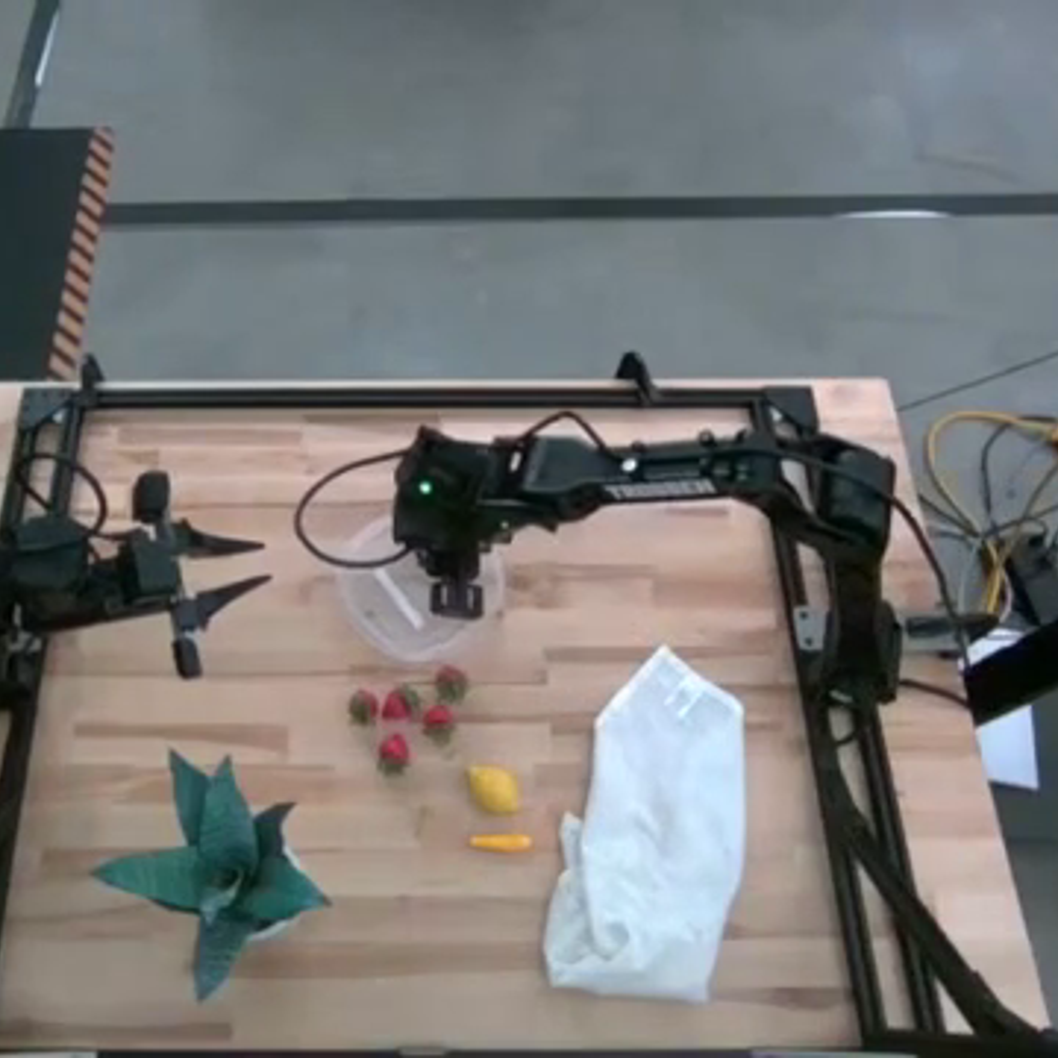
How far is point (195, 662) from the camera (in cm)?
80.8
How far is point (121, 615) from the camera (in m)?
0.821
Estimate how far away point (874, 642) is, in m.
0.880
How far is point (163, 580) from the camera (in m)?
0.769
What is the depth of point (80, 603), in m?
0.802
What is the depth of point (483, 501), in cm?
84.4
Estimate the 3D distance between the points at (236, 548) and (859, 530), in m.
0.518
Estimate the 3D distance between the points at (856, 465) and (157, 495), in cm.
57.7
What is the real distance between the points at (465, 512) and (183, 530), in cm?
27.2
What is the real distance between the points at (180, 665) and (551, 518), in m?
0.347
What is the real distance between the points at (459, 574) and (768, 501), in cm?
33.0
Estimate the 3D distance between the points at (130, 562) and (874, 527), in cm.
58.6
